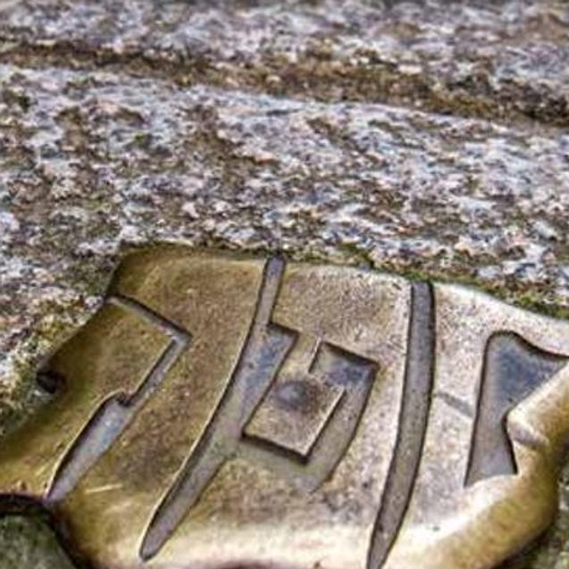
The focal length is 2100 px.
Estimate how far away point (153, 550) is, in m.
0.28
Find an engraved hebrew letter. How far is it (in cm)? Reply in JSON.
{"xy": [115, 406], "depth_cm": 29.8}
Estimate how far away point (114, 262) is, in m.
0.33
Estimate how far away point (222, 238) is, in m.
0.34
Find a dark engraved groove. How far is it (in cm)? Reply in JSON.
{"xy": [226, 414], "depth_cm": 29.5}
